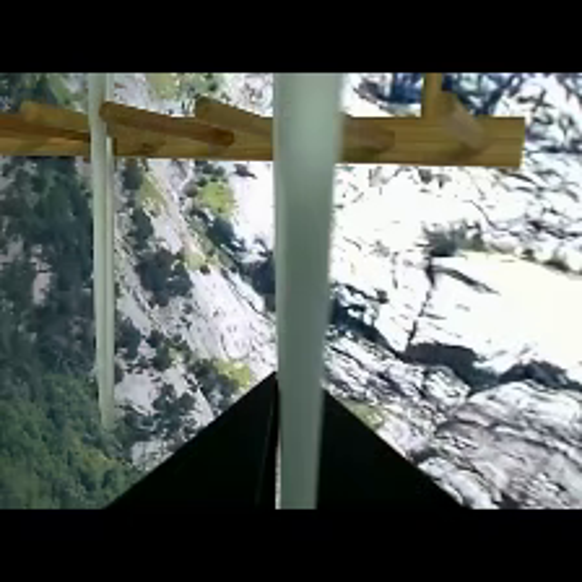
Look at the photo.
### Identify the one closer to the camera: pixel (x=118, y=97) or pixel (x=528, y=406). Reply in plain English.
Pretty sure it's pixel (x=528, y=406).

### Identify the one closer to the camera: pixel (x=203, y=396) or pixel (x=27, y=357). Reply in plain English.
Pretty sure it's pixel (x=203, y=396).

### Identify the one closer to the camera: pixel (x=523, y=458) or pixel (x=164, y=310). Reply in plain English.
Pretty sure it's pixel (x=523, y=458).

### Find the depth of pixel (x=229, y=227). I need it in mm. Reply in plain English.
Around 328 millimetres.

### What's the spatial distance between pixel (x=164, y=310) and pixel (x=523, y=458), in mm? Reply in plain English.
Estimated: 197 millimetres.

